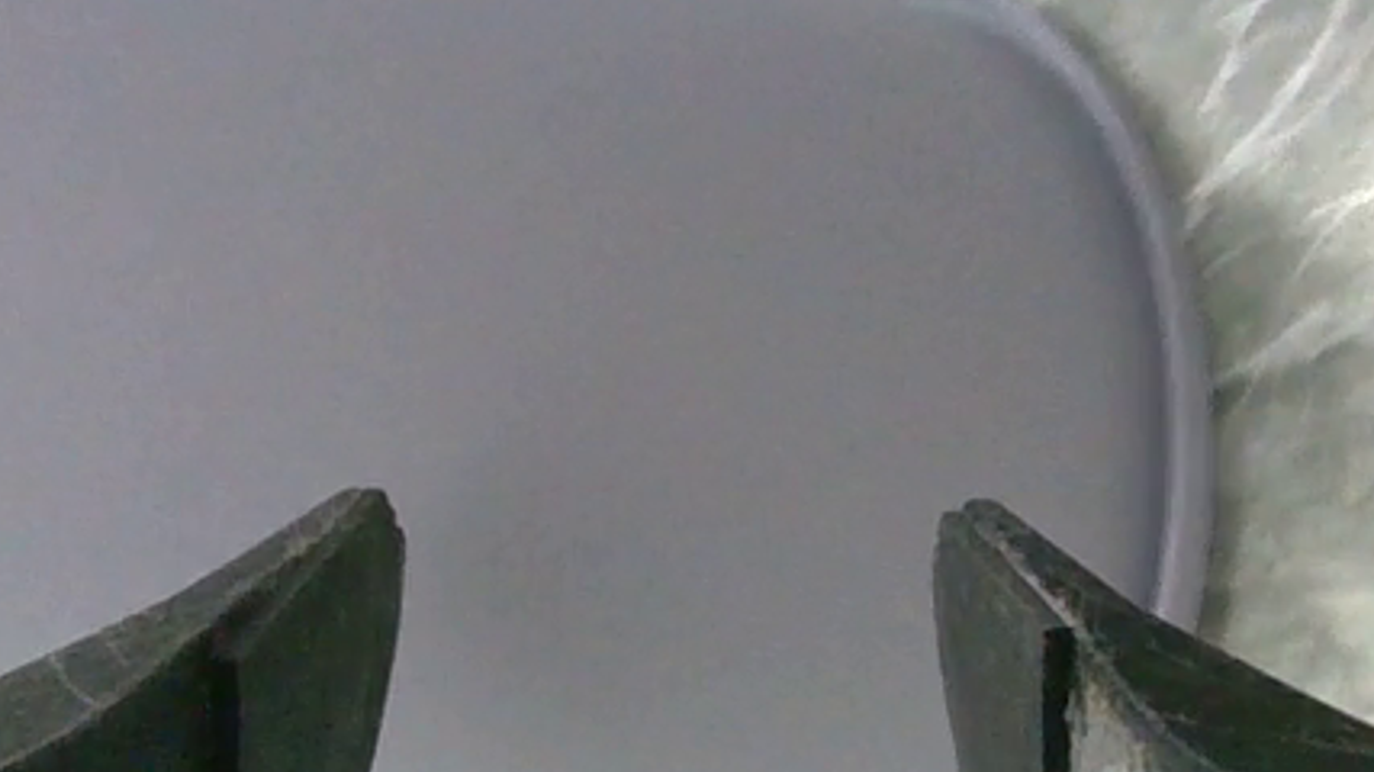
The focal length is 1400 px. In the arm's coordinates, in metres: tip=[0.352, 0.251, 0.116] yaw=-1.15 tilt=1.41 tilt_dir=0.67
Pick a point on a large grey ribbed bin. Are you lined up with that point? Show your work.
Large grey ribbed bin: at (27, 168)
Where the gripper would land if lowered vertically: (1274, 647)
Error right in the picture ≈ -0.043 m
Error up in the picture ≈ 0.044 m
Picture right, in the arm's axes = (cos(yaw), sin(yaw)) = (cos(-1.15), sin(-1.15)) = (0.408, -0.913)
Picture up, in the arm's axes = (-sin(yaw), cos(yaw)) = (0.913, 0.408)
Move = error right × picture right + error up × picture up = -0.043 × (0.408, -0.913) + 0.044 × (0.913, 0.408) = (0.023, 0.057) m
Goal = tip + move = (0.352, 0.251) + (0.023, 0.057) = (0.375, 0.308) m
Distance to move = √(0.023² + 0.057²) = 0.061 m
Lined up (within 0.02 m)? 0.061 ≥ 0.02, so no
